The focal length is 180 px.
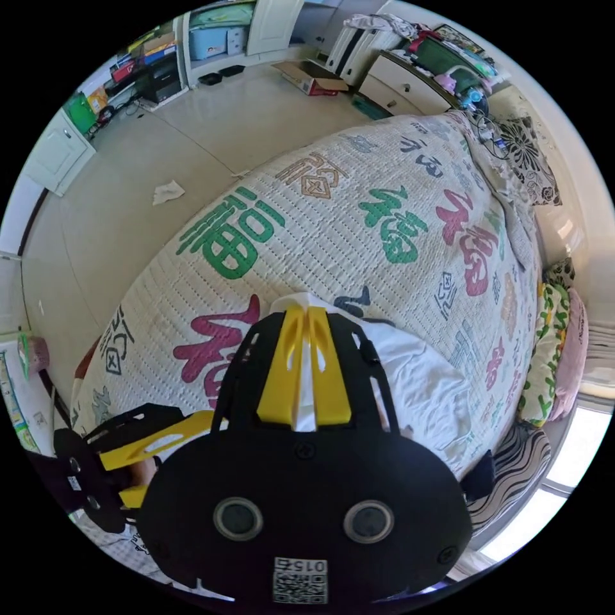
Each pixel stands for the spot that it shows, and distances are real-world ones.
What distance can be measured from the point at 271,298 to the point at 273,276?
21mm

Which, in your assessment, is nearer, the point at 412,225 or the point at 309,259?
the point at 309,259

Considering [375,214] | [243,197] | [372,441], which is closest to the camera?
[372,441]

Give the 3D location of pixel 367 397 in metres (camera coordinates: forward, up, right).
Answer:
(0.063, -0.034, 0.023)

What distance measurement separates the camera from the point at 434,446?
23.4 cm

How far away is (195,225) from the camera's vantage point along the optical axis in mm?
161

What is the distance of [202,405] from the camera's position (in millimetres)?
154

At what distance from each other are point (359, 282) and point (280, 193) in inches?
5.29

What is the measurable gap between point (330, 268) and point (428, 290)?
0.483 ft

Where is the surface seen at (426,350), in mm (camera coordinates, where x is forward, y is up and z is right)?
(214, -54, 163)

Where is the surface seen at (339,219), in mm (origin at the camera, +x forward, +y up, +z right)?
(189, 105, 36)

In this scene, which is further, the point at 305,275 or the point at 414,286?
the point at 414,286

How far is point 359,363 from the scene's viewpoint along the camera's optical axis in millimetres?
76

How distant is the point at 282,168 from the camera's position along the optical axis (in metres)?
0.182

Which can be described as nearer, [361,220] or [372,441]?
[372,441]

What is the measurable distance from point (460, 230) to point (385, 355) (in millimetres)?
280

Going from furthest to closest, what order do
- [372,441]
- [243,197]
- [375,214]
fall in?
1. [375,214]
2. [243,197]
3. [372,441]

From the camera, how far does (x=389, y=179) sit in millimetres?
205

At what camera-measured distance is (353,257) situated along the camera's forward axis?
0.629 feet

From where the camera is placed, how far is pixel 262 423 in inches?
2.27

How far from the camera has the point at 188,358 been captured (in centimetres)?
15.0

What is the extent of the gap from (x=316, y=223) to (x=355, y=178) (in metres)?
0.097

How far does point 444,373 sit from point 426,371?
0.040 m
